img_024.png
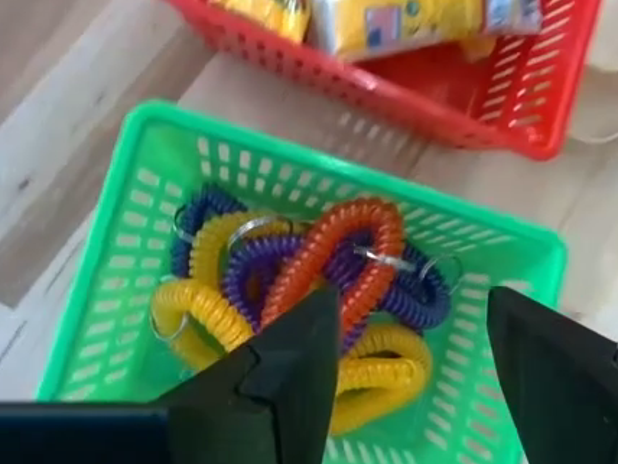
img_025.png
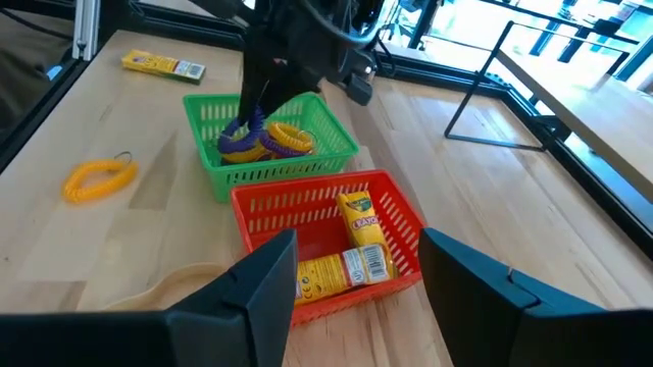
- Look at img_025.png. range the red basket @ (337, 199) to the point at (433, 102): 0.39m
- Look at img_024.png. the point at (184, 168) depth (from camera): 0.18m
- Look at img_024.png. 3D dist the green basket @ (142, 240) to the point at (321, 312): 0.10m
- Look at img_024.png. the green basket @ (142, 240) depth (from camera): 0.17m
